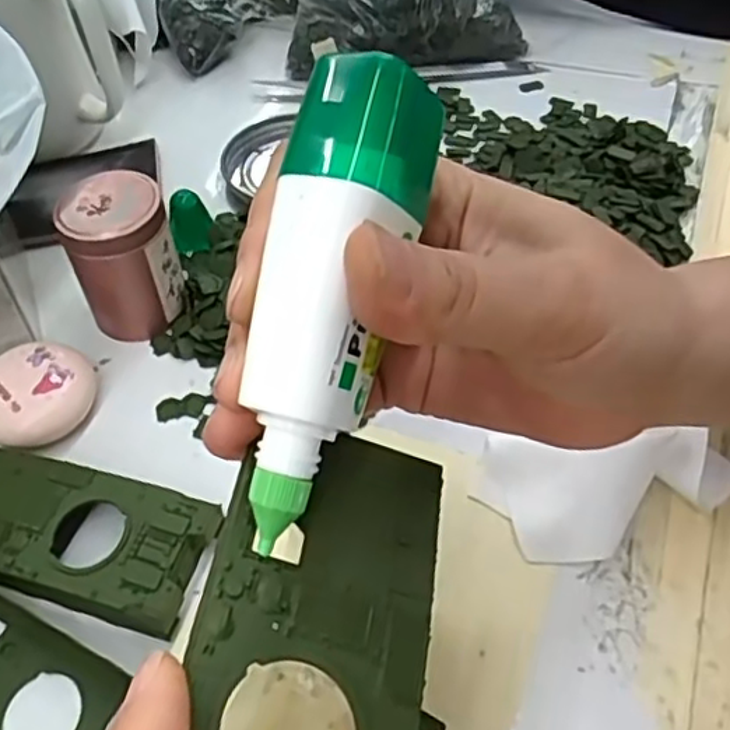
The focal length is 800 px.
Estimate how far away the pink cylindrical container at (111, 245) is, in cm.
35.6
